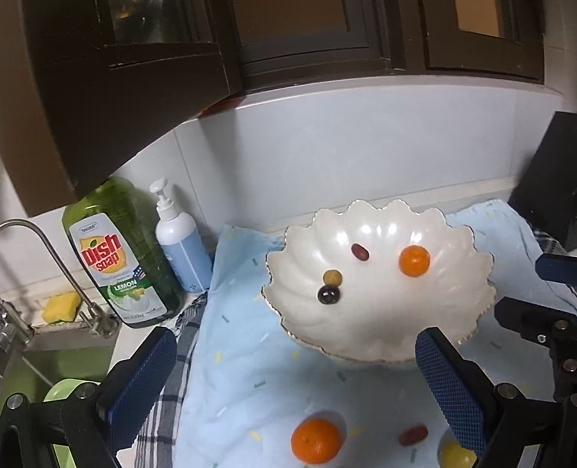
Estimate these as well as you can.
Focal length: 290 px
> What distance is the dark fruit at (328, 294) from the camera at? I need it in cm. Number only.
35.7
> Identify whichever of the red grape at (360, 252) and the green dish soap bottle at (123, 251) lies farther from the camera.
red grape
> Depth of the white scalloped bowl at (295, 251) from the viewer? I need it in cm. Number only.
40.7
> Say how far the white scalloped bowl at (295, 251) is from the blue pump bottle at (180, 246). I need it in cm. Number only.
15.8
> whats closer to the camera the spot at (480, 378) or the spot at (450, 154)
spot at (480, 378)
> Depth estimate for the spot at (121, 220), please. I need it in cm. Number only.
31.3
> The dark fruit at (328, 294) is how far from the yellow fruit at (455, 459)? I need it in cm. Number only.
24.3
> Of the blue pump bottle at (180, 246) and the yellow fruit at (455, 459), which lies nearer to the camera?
yellow fruit
